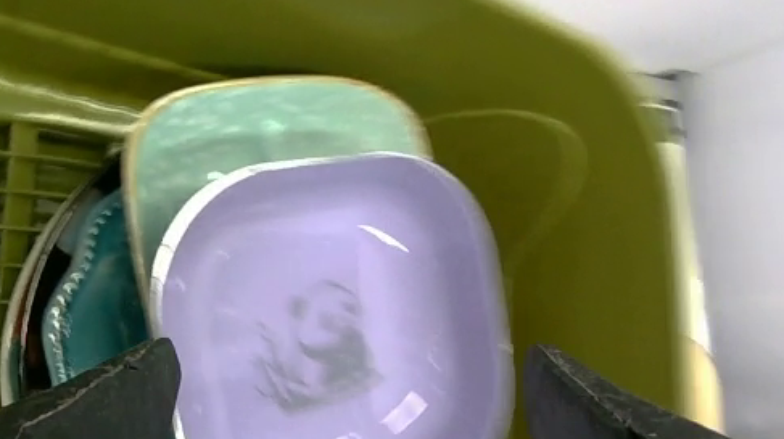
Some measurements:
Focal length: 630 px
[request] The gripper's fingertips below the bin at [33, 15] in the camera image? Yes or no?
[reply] Yes.
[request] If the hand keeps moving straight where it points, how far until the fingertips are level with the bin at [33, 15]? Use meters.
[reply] 0.148 m.
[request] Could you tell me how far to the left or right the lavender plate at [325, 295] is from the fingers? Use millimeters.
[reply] Left by 13 mm.
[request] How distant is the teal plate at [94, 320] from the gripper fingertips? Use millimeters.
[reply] 126 mm.
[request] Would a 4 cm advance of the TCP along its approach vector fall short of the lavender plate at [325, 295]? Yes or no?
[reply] Yes.
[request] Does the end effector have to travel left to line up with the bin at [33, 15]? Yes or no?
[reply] Yes.
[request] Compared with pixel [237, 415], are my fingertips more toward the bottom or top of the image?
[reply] Top.
